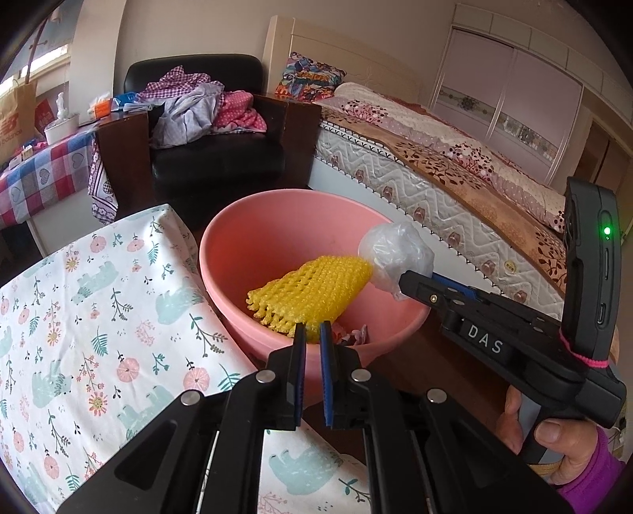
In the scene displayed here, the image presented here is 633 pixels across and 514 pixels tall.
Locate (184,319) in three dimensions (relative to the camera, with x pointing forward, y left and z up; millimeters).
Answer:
(178, 108, -42)

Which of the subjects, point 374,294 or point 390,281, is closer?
point 390,281

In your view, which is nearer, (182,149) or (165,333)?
(165,333)

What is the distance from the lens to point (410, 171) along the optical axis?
0.763 metres

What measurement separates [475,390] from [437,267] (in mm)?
545

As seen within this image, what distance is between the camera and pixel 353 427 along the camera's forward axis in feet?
0.218

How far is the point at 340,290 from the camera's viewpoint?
0.501ft

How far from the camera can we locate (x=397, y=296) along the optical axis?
19.0 cm

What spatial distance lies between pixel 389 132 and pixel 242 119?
0.669m

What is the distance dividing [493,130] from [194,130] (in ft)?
9.665

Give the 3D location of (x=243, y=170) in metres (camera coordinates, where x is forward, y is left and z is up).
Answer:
(0.885, 0.283, 0.389)

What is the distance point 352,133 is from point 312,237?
776mm

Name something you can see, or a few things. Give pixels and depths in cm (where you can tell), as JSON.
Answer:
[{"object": "bed", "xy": [435, 178], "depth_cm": 68.9}, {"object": "floral cloth", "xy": [99, 316]}, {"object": "black armchair", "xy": [214, 158], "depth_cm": 79.6}, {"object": "pink basin", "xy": [257, 237], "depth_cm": 28.6}, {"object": "yellow foam net", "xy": [317, 285]}, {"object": "crumpled clear plastic bag", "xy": [396, 257]}]

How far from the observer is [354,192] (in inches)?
39.88

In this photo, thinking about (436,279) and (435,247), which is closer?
(436,279)

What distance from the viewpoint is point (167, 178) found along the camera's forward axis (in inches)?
27.45

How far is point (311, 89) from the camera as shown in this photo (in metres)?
1.176

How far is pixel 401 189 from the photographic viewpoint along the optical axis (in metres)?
0.827
